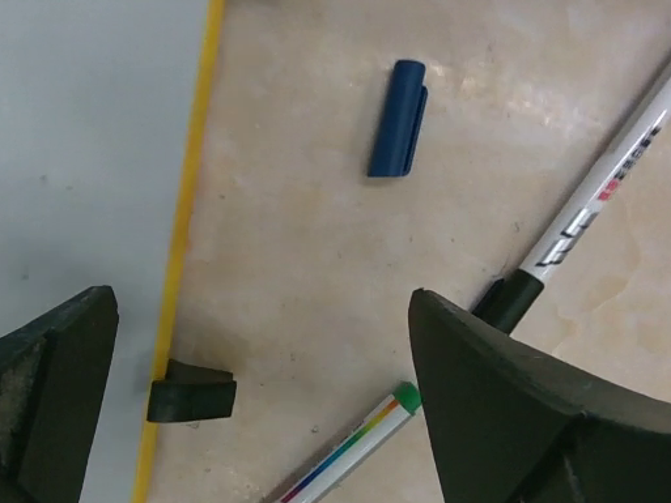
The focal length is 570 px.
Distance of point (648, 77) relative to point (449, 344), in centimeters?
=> Best guess: 14.6 centimeters.
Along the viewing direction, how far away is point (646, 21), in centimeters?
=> Its depth is about 20.6 centimeters.
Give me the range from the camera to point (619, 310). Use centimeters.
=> I'd say 21.2 centimeters.
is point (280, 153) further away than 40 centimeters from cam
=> Nope.
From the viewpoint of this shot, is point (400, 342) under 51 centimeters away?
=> Yep.
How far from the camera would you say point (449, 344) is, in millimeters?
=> Somewhere near 117 millimeters.
